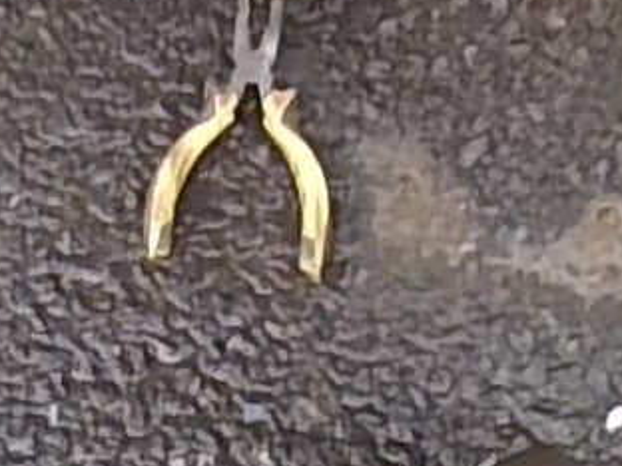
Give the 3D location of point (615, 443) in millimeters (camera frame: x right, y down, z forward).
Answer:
(138, 95, 597)

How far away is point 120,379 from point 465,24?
25.5 cm

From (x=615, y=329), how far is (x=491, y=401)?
0.231ft

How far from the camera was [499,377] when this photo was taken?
23.83 inches

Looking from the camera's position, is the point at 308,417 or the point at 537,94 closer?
the point at 308,417

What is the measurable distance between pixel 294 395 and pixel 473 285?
101mm

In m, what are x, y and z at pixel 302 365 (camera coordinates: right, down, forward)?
(-0.004, 0.061, 0.600)

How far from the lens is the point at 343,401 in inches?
23.41

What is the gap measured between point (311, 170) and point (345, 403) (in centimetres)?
11.0

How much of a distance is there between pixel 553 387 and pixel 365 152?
0.145 m

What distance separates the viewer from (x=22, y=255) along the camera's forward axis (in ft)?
2.012

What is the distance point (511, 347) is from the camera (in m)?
0.611

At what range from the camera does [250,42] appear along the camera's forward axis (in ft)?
2.104

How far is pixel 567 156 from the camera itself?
0.653 meters

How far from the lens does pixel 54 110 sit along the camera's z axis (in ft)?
2.116

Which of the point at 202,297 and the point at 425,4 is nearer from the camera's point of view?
the point at 202,297

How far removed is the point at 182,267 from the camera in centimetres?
61.5

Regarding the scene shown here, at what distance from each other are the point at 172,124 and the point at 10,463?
18.2cm

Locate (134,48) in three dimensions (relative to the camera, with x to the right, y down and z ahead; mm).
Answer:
(-89, -93, 662)

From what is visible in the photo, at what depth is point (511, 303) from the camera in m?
0.620

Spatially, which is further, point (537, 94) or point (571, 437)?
point (537, 94)
